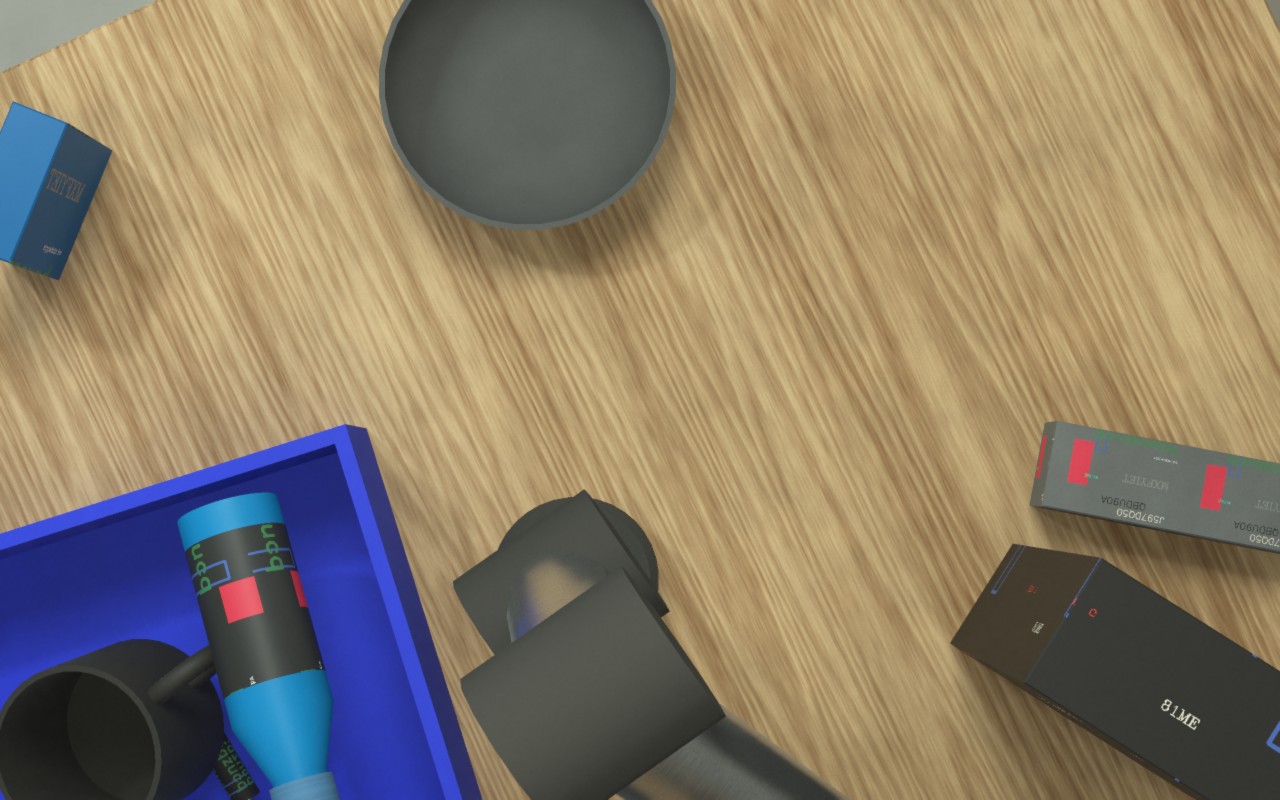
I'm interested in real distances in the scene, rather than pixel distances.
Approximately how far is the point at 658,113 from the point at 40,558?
0.39 m

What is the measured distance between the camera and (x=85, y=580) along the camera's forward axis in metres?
1.09

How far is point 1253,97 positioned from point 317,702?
0.56 m

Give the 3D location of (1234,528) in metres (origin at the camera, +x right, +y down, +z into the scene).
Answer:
(0.292, 0.063, 1.054)

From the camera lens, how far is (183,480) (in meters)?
1.02

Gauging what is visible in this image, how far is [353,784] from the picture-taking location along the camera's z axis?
1.08m

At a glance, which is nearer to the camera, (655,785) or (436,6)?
(655,785)

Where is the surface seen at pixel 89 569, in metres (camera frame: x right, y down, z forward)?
(-0.280, 0.086, 1.091)

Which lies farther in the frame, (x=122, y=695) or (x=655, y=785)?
(x=122, y=695)

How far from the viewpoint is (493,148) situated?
1.10 metres

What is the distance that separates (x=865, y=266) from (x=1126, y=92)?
16.1cm

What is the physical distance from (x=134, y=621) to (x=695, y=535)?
289 mm

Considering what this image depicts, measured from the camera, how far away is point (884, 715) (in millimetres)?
1087

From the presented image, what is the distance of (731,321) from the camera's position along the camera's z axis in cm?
109.6

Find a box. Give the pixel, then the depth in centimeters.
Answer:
(1131, 671), 86.8 centimeters

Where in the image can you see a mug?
(106, 730)

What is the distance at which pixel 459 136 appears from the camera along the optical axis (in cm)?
109.5

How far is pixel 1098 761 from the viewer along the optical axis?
3.561 ft
